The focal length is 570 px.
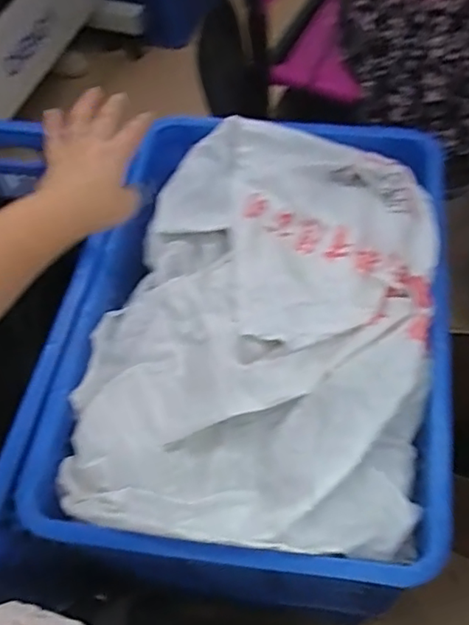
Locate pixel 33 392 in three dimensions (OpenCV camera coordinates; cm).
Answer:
(-20.8, 8.9, 60.6)

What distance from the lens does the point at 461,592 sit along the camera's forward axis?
2.975 feet

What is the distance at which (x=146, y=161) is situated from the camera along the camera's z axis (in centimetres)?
81.1

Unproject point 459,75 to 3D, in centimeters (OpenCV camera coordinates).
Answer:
(34.4, -35.2, 87.5)

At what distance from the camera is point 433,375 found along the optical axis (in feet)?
1.898

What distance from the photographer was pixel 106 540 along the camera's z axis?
1.704 feet

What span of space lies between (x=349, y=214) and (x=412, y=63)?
0.316 meters

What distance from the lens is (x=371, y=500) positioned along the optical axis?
0.539 m

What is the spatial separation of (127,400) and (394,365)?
0.303 metres

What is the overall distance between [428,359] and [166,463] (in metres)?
0.306

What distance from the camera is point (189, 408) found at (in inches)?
24.86

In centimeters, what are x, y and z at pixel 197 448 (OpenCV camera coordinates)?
(-3.8, 15.7, 62.9)

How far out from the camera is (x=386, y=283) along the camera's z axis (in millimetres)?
671

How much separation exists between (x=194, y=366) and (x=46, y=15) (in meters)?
1.159

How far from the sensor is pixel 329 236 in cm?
72.5

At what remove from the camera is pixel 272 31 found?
1047 mm

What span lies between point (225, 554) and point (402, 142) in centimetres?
58.0

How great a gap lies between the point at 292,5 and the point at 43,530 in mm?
929
